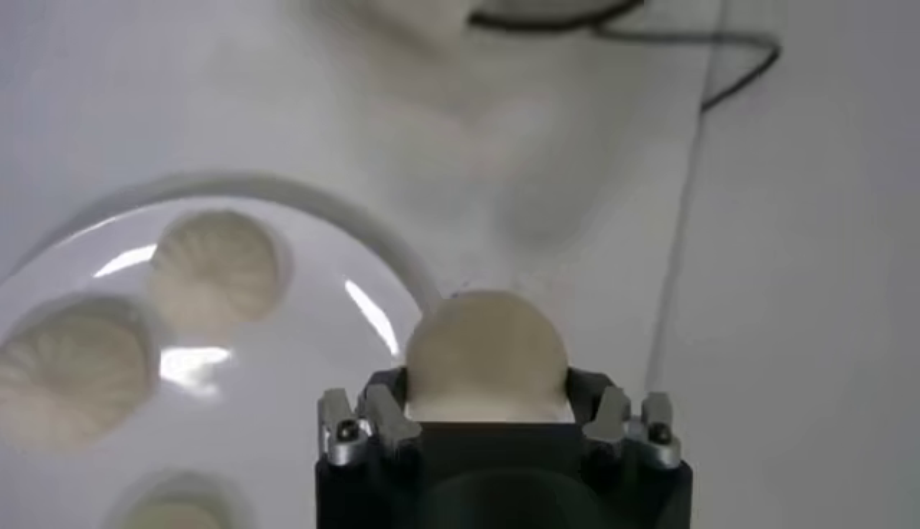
<question>Does the cream-white steamed baozi at (216,278) measure less than 20 centimetres from side to side? (yes/no)</question>
<answer>Yes</answer>
<question>I want to know how far the cream-white steamed baozi at (216,278) is from the camera. (in cm) Roughly is fine.</question>
<answer>33 centimetres</answer>
